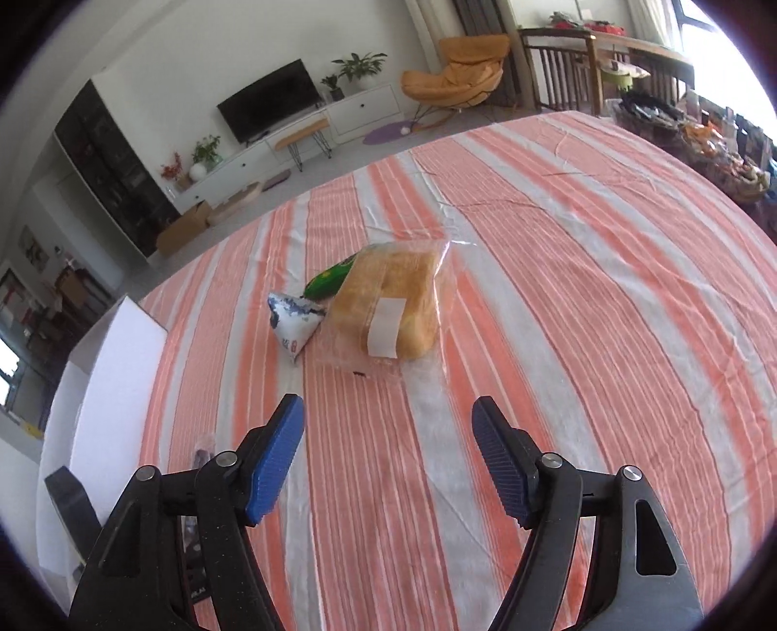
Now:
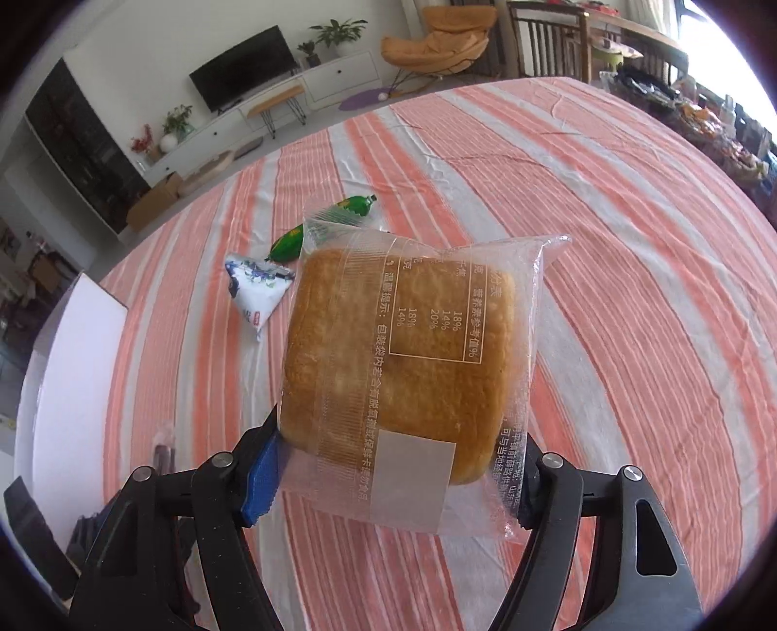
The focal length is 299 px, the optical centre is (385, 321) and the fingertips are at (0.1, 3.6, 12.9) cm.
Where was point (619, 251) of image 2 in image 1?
[604, 284]
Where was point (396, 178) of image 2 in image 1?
[413, 225]
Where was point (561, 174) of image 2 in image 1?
[558, 215]
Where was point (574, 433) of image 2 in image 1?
[553, 442]
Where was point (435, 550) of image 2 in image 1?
[433, 536]
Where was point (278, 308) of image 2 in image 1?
[312, 339]
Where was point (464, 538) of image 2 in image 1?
[457, 526]
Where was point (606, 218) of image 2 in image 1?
[595, 254]
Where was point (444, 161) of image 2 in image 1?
[455, 208]
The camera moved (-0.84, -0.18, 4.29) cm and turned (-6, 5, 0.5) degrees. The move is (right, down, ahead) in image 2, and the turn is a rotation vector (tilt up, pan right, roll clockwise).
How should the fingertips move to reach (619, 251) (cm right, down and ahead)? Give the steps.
Same point in image 1: (604, 284)
Lens distortion: too large to triangulate
Estimated depth ≈ 16.7 cm
Right of the camera ≈ 17.4 cm
Down from the camera ≈ -5.2 cm
From the fingertips = (right, down, depth) − fingertips = (17.4, -5.2, 16.7) − (0.1, 3.6, 12.9) = (17.3, -8.8, 3.8) cm
Would closing now pinch that exact spot? no
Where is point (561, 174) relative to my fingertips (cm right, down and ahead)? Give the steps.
Same point in image 1: (558, 215)
Lens distortion: too large to triangulate
Estimated depth ≈ 22.3 cm
Right of the camera ≈ 16.8 cm
Down from the camera ≈ -14.0 cm
From the fingertips = (right, down, depth) − fingertips = (16.8, -14.0, 22.3) − (0.1, 3.6, 12.9) = (16.7, -17.6, 9.4) cm
Would closing now pinch that exact spot? no
